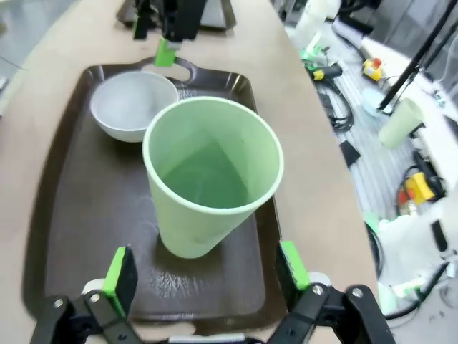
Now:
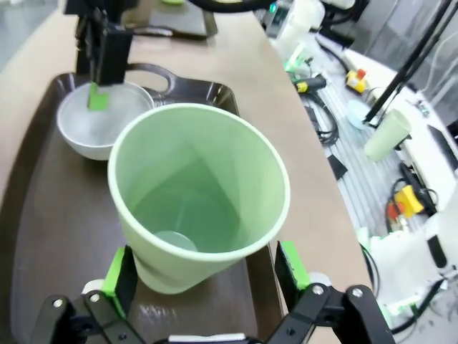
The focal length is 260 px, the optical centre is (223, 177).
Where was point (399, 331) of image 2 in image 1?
[404, 314]
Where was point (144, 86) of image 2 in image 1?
[168, 76]
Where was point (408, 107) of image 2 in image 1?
[423, 97]
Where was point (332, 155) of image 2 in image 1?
[346, 141]
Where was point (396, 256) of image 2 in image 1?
[402, 239]
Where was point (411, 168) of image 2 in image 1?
[425, 156]
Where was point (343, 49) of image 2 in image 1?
[362, 36]
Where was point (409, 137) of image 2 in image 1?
[423, 125]
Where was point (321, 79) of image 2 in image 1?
[337, 68]
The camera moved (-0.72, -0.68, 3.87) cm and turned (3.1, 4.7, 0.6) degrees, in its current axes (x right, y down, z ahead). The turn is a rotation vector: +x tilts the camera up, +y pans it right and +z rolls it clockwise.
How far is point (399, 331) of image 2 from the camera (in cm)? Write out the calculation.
Same point in image 1: (404, 314)
Lens distortion: too large to triangulate
Depth ≈ 39.0 cm
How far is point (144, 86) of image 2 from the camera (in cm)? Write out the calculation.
Same point in image 1: (168, 76)
Lens distortion: too large to triangulate
Depth ≈ 38.8 cm
